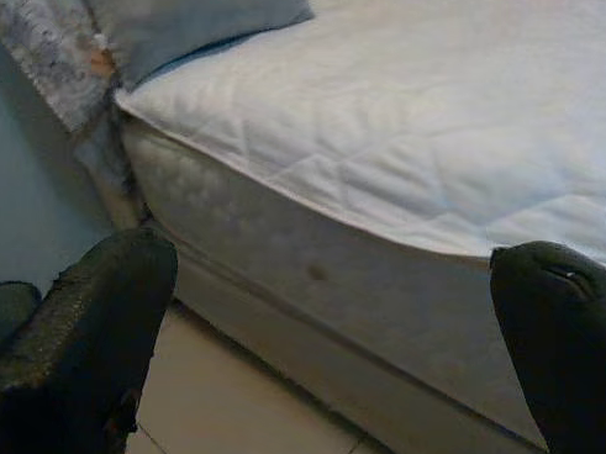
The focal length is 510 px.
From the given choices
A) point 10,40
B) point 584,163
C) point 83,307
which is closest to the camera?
point 83,307

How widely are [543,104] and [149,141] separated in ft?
2.085

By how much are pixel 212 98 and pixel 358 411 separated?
0.563 meters

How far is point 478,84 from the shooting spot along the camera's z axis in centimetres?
62.0

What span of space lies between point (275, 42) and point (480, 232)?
1.927ft

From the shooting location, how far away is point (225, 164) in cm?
74.3

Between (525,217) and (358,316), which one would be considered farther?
(358,316)

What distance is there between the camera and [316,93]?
70.2cm

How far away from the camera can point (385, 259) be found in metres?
0.582

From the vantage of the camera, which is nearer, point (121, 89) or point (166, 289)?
point (166, 289)

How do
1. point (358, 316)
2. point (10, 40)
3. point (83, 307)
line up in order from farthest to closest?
point (10, 40) → point (358, 316) → point (83, 307)

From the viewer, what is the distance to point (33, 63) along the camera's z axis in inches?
33.92

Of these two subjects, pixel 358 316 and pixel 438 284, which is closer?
pixel 438 284

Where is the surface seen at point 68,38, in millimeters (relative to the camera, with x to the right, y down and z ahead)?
(-406, -326, 869)

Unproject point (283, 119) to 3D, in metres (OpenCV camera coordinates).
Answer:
(-0.026, -0.145, 0.686)

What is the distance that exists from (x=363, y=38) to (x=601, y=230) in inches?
21.32

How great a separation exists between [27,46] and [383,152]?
26.20 inches

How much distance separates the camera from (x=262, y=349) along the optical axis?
1007 millimetres

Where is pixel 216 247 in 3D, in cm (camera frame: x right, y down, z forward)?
(-15.2, 3.7, 90.0)

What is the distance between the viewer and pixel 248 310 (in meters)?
0.949

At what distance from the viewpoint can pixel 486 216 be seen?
48.6cm

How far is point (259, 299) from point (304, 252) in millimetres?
224

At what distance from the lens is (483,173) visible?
1.647 feet
